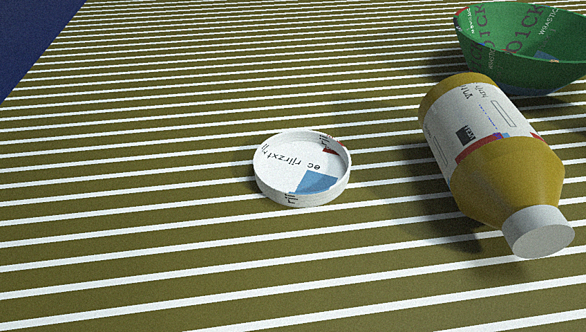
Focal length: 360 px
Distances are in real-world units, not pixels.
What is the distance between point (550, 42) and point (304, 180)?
33 centimeters
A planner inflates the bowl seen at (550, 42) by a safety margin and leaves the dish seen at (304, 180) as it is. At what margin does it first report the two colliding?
16 centimeters
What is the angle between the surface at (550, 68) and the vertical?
29°
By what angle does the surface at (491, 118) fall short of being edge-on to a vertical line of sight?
76°
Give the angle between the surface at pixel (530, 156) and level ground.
35°
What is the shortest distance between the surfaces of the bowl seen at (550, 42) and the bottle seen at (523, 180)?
6 centimeters
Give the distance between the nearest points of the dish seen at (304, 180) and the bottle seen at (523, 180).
6 centimeters
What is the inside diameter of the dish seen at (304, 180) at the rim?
7 centimeters
